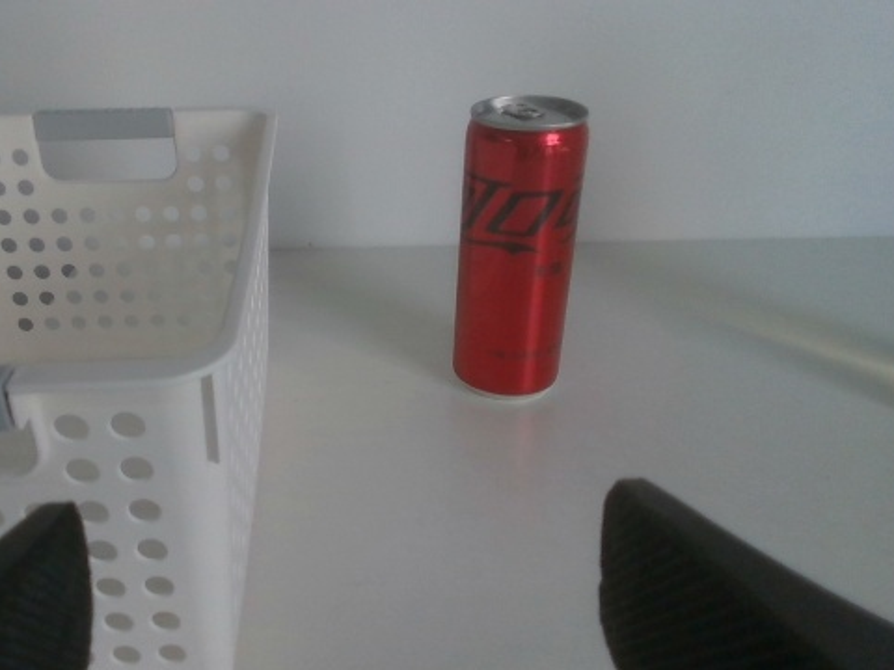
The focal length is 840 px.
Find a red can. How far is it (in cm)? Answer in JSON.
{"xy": [518, 246], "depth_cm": 40.1}
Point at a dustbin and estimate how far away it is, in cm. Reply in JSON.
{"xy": [103, 280], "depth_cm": 48.3}
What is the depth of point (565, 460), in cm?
39.7
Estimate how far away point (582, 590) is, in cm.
32.0
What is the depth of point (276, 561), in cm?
33.8
